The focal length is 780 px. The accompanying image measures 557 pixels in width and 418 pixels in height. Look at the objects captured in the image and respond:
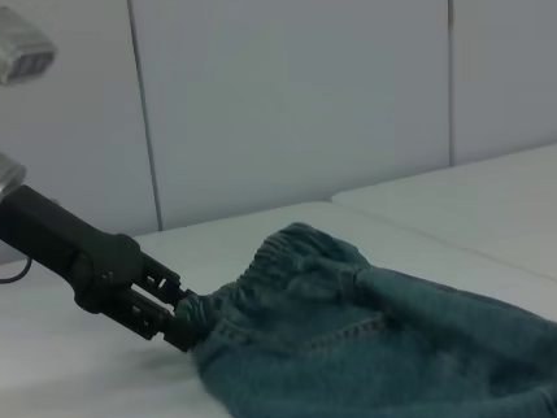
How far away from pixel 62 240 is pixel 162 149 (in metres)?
0.352

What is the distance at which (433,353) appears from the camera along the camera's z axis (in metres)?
0.465

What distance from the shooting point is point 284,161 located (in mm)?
868

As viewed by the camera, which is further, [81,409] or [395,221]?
[395,221]

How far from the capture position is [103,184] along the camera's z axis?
787mm

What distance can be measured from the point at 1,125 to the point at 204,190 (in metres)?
0.217

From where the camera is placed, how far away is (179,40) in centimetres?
77.6

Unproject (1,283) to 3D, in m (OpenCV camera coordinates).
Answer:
(-0.251, 0.068, 0.702)

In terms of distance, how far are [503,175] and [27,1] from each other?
55.1 cm

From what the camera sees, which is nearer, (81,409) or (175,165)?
(81,409)

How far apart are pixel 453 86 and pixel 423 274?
14.36 inches

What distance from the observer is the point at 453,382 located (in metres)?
0.440

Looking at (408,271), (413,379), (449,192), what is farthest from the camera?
(449,192)

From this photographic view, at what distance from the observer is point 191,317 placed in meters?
0.497

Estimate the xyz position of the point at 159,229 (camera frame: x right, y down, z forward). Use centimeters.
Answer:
(-12.6, 2.1, 82.6)

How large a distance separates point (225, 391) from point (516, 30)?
2.156ft

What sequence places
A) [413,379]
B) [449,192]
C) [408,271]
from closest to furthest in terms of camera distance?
[413,379]
[408,271]
[449,192]

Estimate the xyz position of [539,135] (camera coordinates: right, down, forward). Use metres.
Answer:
(0.327, -0.092, 1.017)

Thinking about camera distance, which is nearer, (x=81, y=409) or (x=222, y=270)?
(x=81, y=409)

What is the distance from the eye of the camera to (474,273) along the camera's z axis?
25.00 inches

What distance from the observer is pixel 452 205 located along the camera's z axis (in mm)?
827

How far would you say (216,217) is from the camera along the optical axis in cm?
85.0

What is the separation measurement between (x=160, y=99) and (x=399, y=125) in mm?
289
